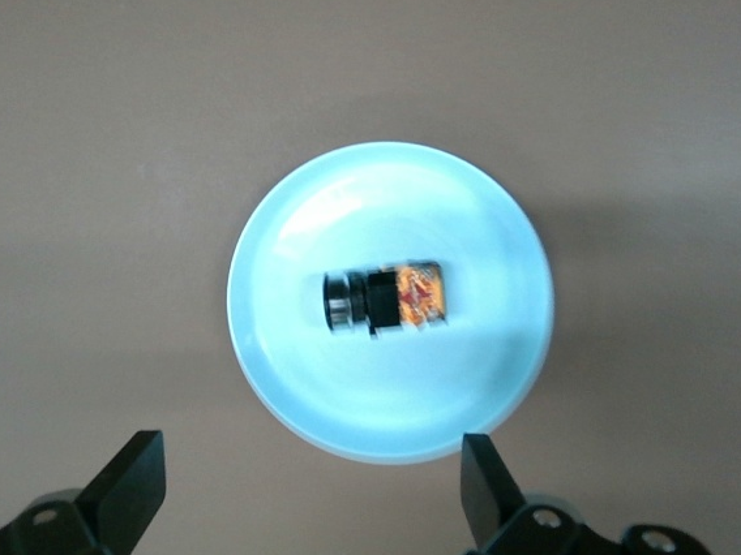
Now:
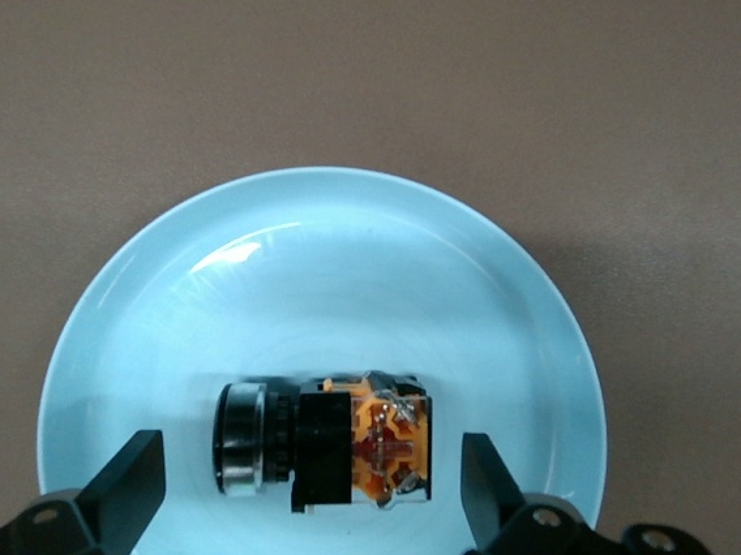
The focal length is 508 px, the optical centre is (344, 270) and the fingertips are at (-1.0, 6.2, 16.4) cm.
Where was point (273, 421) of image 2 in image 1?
[354, 290]
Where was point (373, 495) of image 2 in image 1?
[412, 320]
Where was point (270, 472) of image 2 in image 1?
[356, 316]
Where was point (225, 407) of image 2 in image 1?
[327, 284]
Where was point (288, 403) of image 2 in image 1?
[362, 279]
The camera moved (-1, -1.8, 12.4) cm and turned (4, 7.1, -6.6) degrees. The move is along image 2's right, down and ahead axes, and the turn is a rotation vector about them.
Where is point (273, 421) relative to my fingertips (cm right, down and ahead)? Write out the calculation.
In image 1: (354, 290)
Lens distortion: small
Without the rotation = (354, 290) rotated by (-4, -7.1, 6.6) degrees = (286, 323)
Shift in y = 323 - 421 = -98 px
Pixels from centre = 323 - 270 = 53 px
Depth = (focal length · move down - pixels from centre · move ahead) / shift = (508 · (-1.8) - 53 · 12.4) / (-98) = (-914.4 - 657.2) / (-98) = -1571.6 / (-98) = 16.0 cm
Right of the camera = (x - centre x) · depth / focal length = (273 - 344) · 16.0 / 508 = -2.2 cm
Down from the camera = (y - centre y) · depth / focal length = (421 - 270) · 16.0 / 508 = 4.8 cm
Offset = (right, down, depth) - fingertips = (-2.2, 4.8, 16.0) - (-1.0, 6.2, 16.4) = (-1.2, -1.4, -0.4) cm
Between the fingers? maybe
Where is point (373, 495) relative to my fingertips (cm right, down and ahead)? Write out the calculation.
In image 1: (412, 320)
Lens distortion: small
Without the rotation = (412, 320) rotated by (-4, -7.1, 6.6) degrees = (341, 359)
Shift in y = 359 - 495 = -136 px
Pixels from centre = 359 - 270 = 89 px
Depth = (focal length · move down - pixels from centre · move ahead) / shift = (508 · (-1.8) - 89 · 12.4) / (-136) = (-914.4 - 1103.6) / (-136) = -2018 / (-136) = 14.8 cm
Right of the camera = (x - centre x) · depth / focal length = (373 - 344) · 14.8 / 508 = 0.8 cm
Down from the camera = (y - centre y) · depth / focal length = (495 - 270) · 14.8 / 508 = 6.6 cm
Offset = (right, down, depth) - fingertips = (0.8, 6.6, 14.8) - (-1.0, 6.2, 16.4) = (1.8, 0.4, -1.6) cm
Between the fingers? yes
